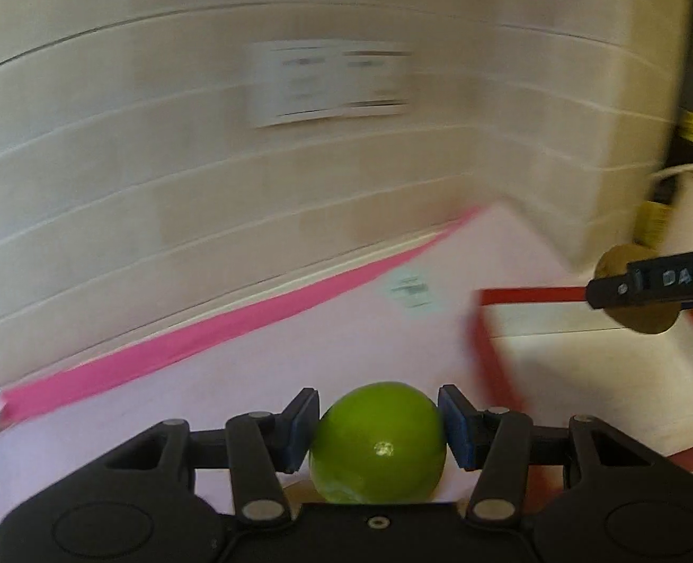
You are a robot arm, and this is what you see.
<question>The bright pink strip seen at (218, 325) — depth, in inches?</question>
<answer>Depth: 16.1 inches.</answer>
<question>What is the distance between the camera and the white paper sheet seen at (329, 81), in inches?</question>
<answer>The depth is 14.6 inches.</answer>
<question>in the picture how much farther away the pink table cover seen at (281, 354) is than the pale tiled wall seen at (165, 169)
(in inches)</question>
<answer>It's 2.6 inches farther away.</answer>
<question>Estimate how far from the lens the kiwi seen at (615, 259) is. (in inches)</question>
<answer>Its depth is about 8.6 inches.</answer>
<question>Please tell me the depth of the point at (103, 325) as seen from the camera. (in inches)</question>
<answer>14.2 inches or so.</answer>
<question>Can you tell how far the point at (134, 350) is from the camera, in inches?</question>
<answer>14.6 inches or so.</answer>
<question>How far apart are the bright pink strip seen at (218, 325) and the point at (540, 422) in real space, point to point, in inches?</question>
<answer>It's about 13.5 inches.</answer>
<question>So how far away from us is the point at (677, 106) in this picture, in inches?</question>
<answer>Somewhere near 17.3 inches.</answer>
